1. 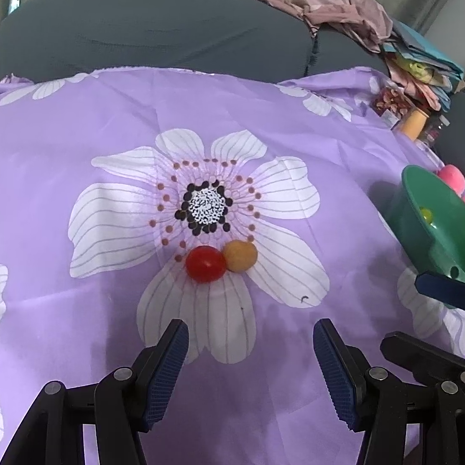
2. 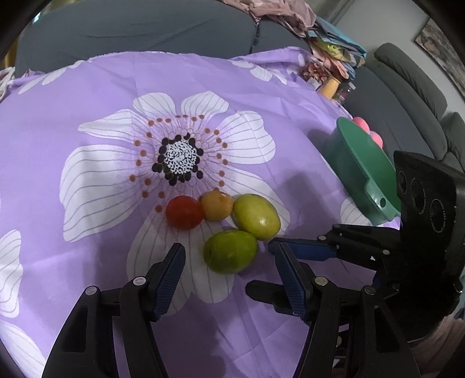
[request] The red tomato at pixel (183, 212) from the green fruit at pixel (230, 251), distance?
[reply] 4.4 cm.
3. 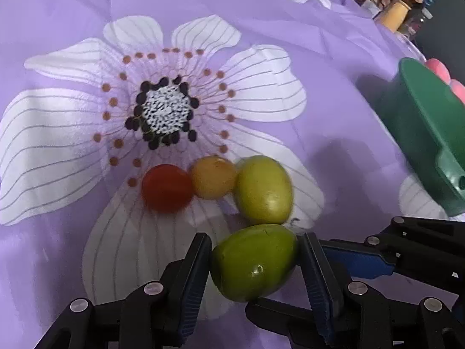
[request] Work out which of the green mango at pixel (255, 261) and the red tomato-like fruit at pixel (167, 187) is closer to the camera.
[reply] The green mango.
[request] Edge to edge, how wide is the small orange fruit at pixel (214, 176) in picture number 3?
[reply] 2.7 cm.
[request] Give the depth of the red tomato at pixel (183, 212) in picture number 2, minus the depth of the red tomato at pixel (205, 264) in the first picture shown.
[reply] -4.9 cm.
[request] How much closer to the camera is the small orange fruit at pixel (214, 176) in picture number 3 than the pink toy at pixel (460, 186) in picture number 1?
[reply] 35.6 cm.
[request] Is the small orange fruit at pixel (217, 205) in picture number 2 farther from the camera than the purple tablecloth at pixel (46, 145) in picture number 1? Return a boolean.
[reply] False
